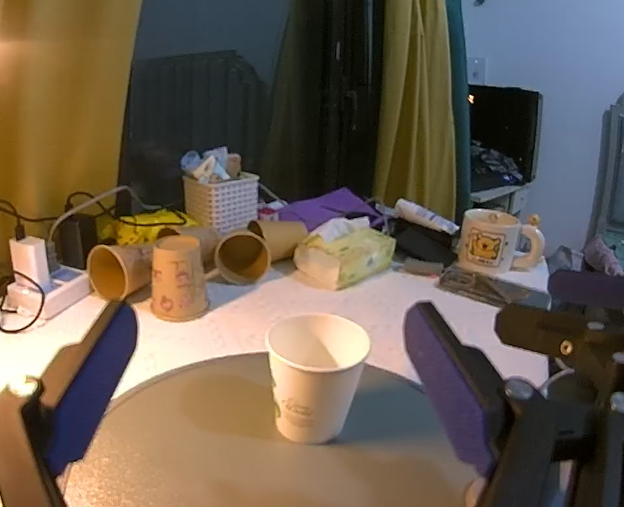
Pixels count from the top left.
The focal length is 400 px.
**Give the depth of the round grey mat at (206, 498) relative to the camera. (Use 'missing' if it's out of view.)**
21.8 centimetres

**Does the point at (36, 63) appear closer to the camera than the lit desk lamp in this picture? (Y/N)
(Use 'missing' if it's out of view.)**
missing

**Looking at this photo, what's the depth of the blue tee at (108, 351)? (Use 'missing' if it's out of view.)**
missing

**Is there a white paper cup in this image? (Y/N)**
Y

